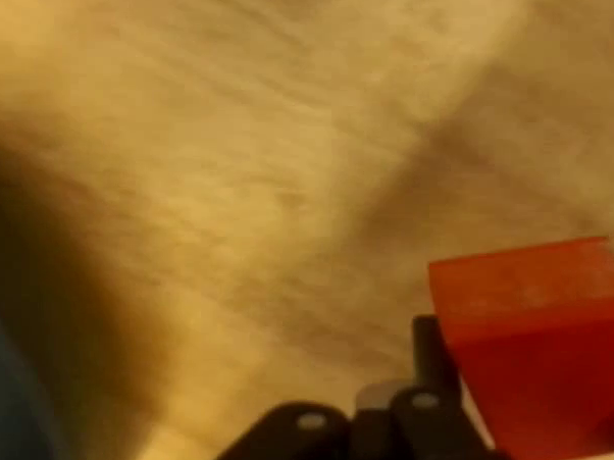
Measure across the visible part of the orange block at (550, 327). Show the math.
Physical size ≈ 4.6 cm
Endpoints: (538, 246), (571, 459)
Size in the image = √((571 - 538)² + (459 - 246)²) = 216 px
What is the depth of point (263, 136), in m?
0.187
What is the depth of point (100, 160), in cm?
19.2
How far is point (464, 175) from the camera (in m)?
0.190
